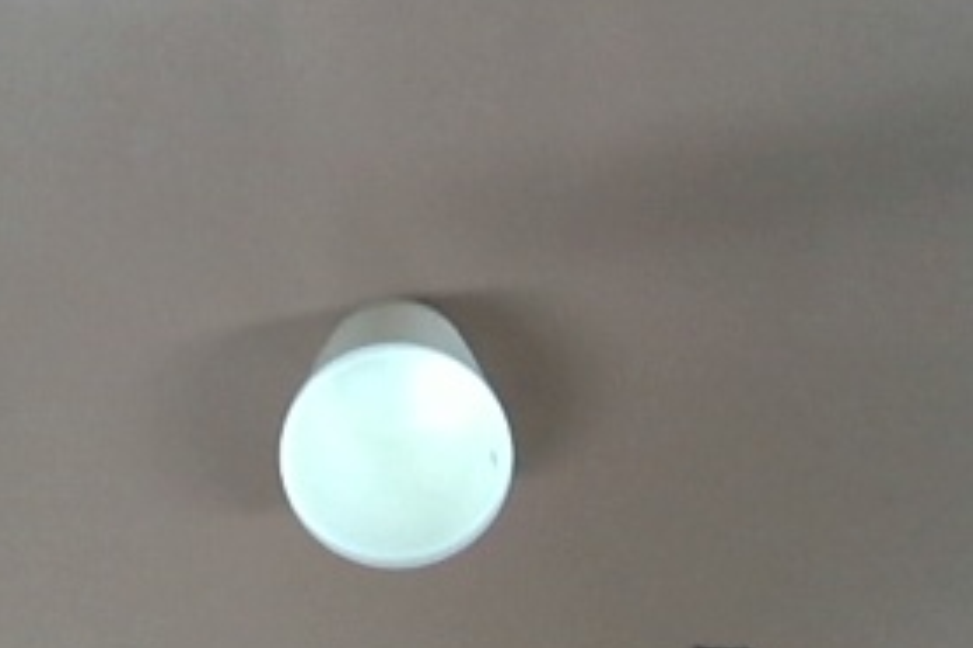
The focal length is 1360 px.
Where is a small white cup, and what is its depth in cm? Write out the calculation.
Pixel: (355, 453)
Edge pixels: (288, 491), (492, 389)
Apparent size = sqrt((492 - 288)**2 + (491 - 389)**2) = 228 px
Actual size ~ 7.3 cm
Depth = focal length * actual size / apparent size = 1360 * 7.3 / 228 = 43.5 cm
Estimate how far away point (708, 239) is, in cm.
51.4
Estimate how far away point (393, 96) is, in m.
0.503
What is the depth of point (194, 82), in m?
0.502
